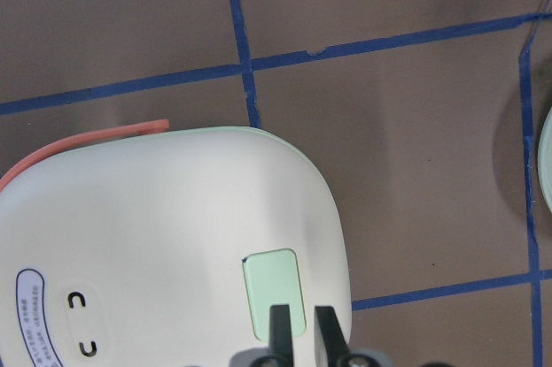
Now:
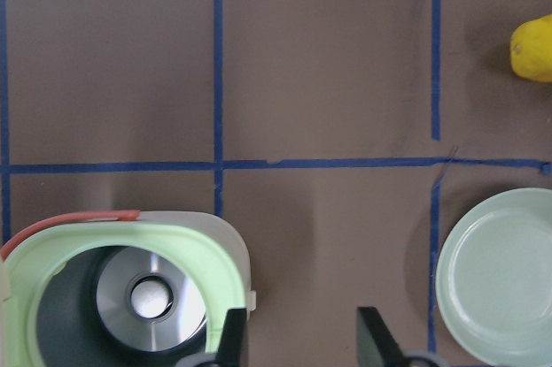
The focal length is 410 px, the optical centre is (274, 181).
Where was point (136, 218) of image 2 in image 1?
[165, 130]
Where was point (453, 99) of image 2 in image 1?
out of view
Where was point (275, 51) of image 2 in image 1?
out of view
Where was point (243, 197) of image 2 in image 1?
[284, 103]
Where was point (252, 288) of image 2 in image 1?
hidden
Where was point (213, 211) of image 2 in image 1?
[248, 125]
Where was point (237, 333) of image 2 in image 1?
on the gripper
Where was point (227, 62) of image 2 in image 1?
out of view
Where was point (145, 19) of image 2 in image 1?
out of view
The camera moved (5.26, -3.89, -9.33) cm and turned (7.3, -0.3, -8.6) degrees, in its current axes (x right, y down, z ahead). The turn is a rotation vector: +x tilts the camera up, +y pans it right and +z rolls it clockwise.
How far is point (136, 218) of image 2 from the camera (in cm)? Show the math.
In image 1: (165, 130)
Lens distortion: small
With the camera's turn undone = (165, 130) rotated by (-7.3, 0.3, 8.6) degrees = (173, 167)
Parallax in y = 167 − 218 = -51 px
Pixels from centre = 167 − 181 = -14 px
Depth = (focal length × move down − pixels from centre × move ahead) ÷ parallax = (410 × (-3.89) − (-14) × (-9.33)) ÷ (-51) = (-1594.9 − 130.62) ÷ (-51) = -1725.52 ÷ (-51) = 33.8 cm
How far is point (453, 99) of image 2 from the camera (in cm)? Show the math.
In image 1: out of view, so can't triangulate
Depth by eye ≈ 46.1 cm
